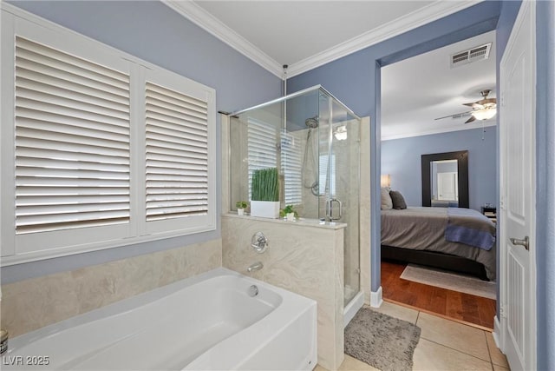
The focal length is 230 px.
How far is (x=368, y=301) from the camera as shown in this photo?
90.0 inches

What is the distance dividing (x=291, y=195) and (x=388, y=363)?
1.33 m

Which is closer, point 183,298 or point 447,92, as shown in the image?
point 183,298

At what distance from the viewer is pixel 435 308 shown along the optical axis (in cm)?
219

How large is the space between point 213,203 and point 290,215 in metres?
0.75

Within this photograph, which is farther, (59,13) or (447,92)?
(447,92)

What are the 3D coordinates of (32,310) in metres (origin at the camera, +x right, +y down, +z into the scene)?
(-1.29, 0.66, 1.19)

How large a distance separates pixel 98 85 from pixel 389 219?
12.3ft

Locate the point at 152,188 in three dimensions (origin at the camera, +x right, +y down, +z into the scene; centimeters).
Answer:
(-91, 3, 165)

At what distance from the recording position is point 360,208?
7.72 ft

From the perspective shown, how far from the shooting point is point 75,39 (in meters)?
1.32

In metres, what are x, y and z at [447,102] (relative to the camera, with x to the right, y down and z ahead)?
(3.08, -1.50, 4.11)

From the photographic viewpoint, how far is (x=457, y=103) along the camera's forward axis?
4.16m

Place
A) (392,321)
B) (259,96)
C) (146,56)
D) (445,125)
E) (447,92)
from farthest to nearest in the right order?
(445,125) > (447,92) > (259,96) > (392,321) > (146,56)

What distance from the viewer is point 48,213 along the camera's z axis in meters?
1.23

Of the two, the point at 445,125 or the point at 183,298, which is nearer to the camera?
the point at 183,298

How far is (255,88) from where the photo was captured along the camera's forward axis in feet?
8.34

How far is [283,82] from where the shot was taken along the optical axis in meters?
2.95

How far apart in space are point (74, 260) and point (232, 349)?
108cm

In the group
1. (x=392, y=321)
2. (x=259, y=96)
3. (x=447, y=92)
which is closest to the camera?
(x=392, y=321)

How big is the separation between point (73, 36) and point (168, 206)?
116cm

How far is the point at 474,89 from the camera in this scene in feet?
11.6

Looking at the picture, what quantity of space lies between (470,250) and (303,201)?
2534 mm
